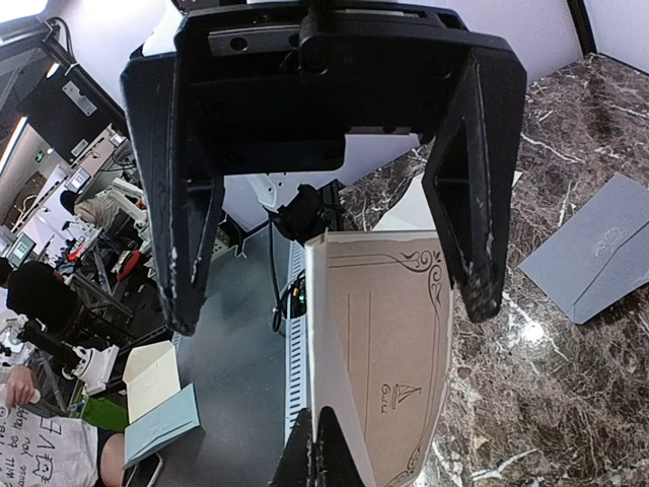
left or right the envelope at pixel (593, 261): right
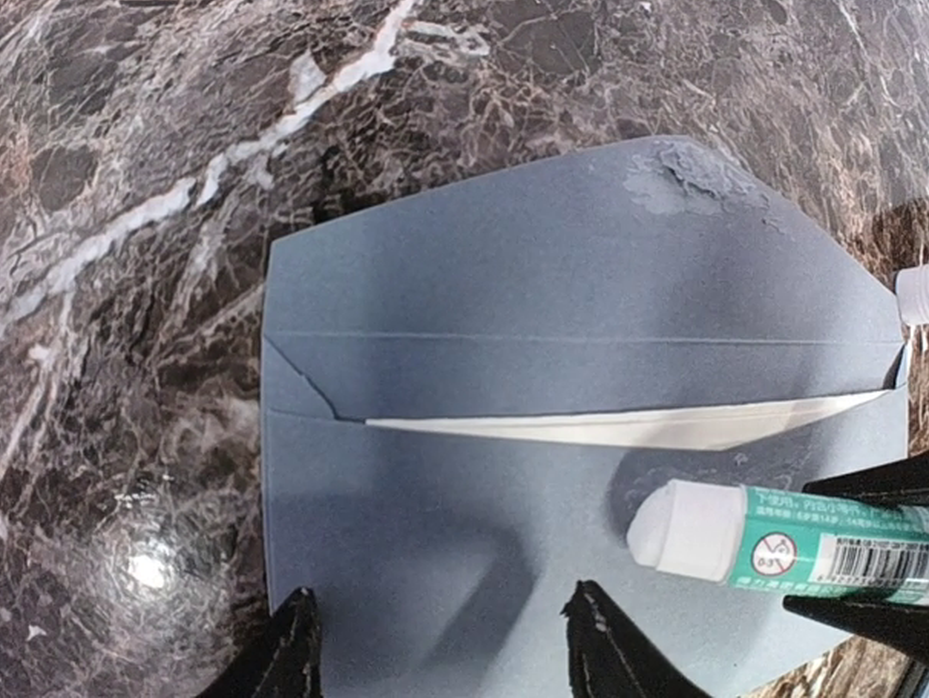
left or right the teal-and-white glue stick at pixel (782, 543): right
